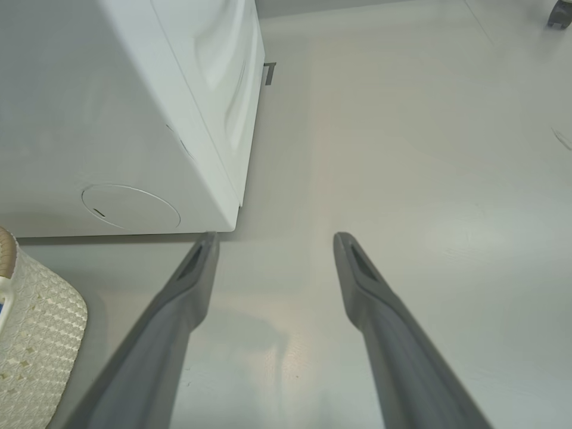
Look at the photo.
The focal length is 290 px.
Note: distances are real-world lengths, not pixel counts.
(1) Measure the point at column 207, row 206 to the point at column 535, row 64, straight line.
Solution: around 582 mm
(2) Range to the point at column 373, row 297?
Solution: around 80 mm
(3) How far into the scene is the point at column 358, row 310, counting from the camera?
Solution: around 85 mm
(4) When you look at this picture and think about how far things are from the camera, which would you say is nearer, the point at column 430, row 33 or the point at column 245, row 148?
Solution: the point at column 245, row 148
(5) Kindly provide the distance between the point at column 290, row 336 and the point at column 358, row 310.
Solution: around 221 mm
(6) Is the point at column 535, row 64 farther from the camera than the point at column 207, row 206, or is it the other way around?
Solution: the point at column 535, row 64
